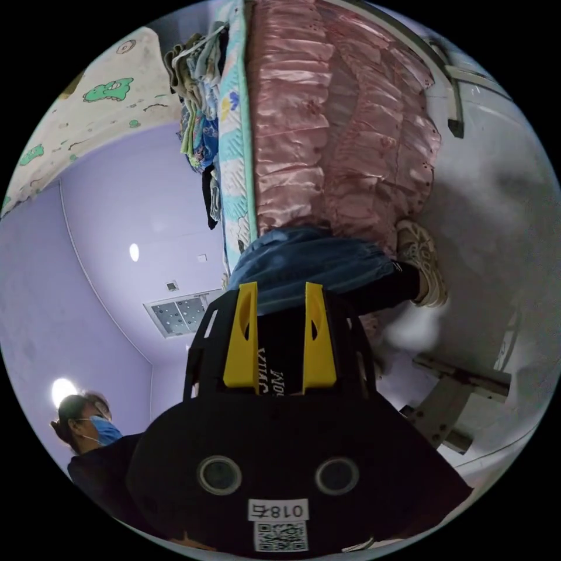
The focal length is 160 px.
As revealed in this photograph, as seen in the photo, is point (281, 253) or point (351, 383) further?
point (281, 253)

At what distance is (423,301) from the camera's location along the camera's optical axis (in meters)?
0.344

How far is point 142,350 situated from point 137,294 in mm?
1496

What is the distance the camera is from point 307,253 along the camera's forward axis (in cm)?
26.9

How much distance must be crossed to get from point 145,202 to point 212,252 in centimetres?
103.6

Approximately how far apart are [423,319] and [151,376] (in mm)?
4290

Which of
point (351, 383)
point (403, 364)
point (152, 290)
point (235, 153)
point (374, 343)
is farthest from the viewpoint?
point (152, 290)

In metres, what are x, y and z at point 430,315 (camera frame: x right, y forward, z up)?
(0.470, 0.396, -0.091)

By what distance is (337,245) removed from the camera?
0.938ft

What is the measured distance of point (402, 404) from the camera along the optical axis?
502 mm

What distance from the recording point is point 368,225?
0.360 m

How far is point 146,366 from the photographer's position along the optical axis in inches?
98.94

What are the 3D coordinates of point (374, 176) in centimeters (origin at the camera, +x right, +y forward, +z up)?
(20.7, 29.1, 24.7)

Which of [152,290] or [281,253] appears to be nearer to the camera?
[281,253]

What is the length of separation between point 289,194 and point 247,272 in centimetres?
16.3

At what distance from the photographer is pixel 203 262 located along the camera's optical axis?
2.006m

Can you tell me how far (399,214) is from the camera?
1.338 feet

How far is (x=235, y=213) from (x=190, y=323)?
278.4cm

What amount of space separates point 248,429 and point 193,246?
7.091 ft

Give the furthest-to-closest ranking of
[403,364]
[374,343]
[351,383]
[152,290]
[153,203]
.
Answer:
[152,290] > [153,203] > [374,343] > [403,364] > [351,383]

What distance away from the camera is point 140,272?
1708 millimetres

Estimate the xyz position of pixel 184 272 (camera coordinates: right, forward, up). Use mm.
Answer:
(-1307, 1979, 193)
